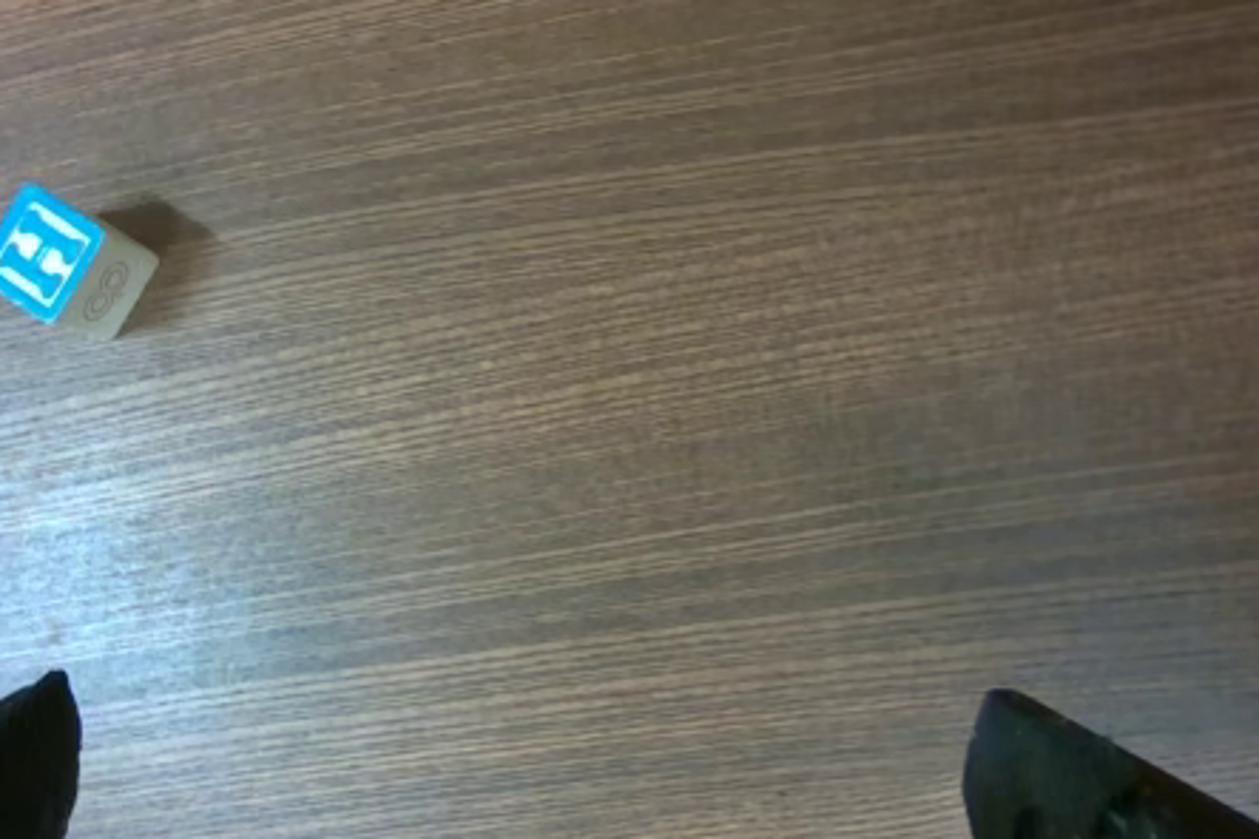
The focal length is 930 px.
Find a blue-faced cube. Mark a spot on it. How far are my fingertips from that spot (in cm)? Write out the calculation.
Where the fingertips would meet: at (521, 734), depth ≈ 9.5 cm
Blue-faced cube: at (66, 268), depth ≈ 25.0 cm
Ahead = object depth - fingertip depth = 25.0 - 9.5 = 15.5 cm
Right of the fingertips ≈ -12.4 cm
Down from the fingertips ≈ -6.9 cm
Total distance = sqrt(ahead^2 + right^2 + down^2) = sqrt(15.5^2 + (-12.4)^2 + (-6.9)^2) = 21.0 cm
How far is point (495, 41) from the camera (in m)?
0.272
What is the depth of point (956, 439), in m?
0.244
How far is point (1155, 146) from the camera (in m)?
0.244
